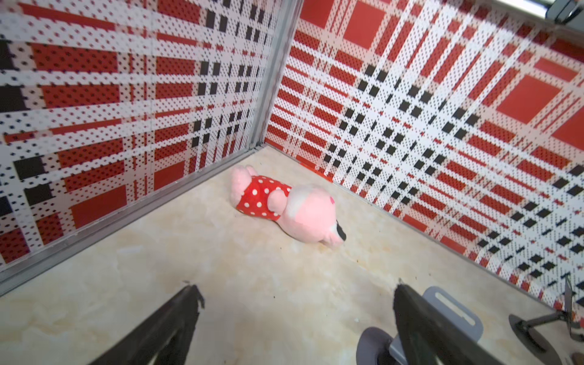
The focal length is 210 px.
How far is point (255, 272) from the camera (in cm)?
28.6
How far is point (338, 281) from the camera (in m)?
0.33
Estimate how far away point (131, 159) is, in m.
0.31
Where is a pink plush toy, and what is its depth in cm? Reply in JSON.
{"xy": [299, 207], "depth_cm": 31.2}
